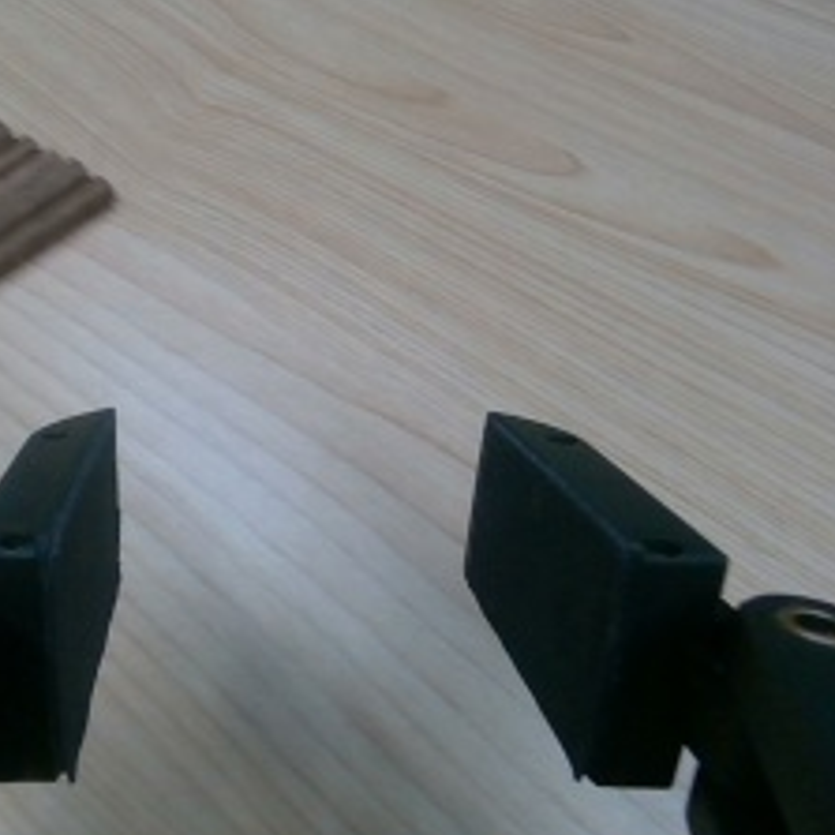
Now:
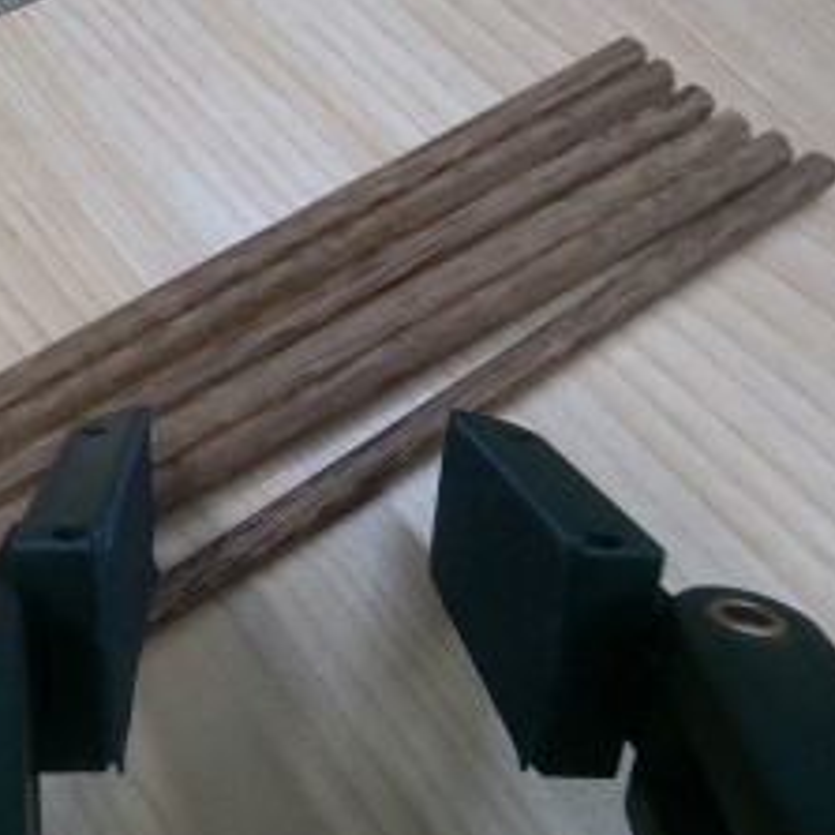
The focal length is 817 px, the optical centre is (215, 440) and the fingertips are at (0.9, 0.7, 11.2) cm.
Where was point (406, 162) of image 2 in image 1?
out of view
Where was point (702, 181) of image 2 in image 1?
[17, 201]
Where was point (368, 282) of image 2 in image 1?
out of view
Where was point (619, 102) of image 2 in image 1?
out of view
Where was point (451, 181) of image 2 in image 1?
out of view
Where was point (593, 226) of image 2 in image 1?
out of view
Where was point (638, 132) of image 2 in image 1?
out of view
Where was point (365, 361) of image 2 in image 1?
out of view
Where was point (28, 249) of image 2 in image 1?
out of view
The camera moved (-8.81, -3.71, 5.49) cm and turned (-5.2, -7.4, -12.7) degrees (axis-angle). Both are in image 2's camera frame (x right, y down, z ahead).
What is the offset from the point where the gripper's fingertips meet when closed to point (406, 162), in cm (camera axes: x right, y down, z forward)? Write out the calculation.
Same point in image 1: out of view, so can't triangulate
Estimated depth ≈ 13.8 cm
Right of the camera = (x - centre x) × depth / focal length = (406 - 215) × 13.8 / 817 = 3.2 cm
Down from the camera = (y - centre y) × depth / focal length = (162 - 440) × 13.8 / 817 = -4.7 cm
Offset = (right, down, depth) - fingertips = (3.2, -4.7, 13.8) - (0.9, 0.7, 11.2) = (2.3, -5.4, 2.6) cm
Between the fingers? no
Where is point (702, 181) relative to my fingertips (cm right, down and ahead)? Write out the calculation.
Same point in image 1: (17, 201)
Lens distortion: small
Without the rotation = (17, 201) rotated by (5.2, 7.4, 12.7) degrees = (186, 97)
Parallax in x = 186 - 702 = -516 px
Pixels from centre = 186 - 215 = -29 px
Depth = (focal length × move right - pixels from centre × move ahead) / parallax = (817 × (-8.81) - (-29) × 5.49) / (-516) = (-7197.77 - (-159.21)) / (-516) = -7038.56 / (-516) = 13.6 cm
Right of the camera = (x - centre x) × depth / focal length = (702 - 215) × 13.6 / 817 = 8.1 cm
Down from the camera = (y - centre y) × depth / focal length = (181 - 440) × 13.6 / 817 = -4.3 cm
Offset = (right, down, depth) - fingertips = (8.1, -4.3, 13.6) - (0.9, 0.7, 11.2) = (7.2, -5.0, 2.4) cm
Between the fingers? no
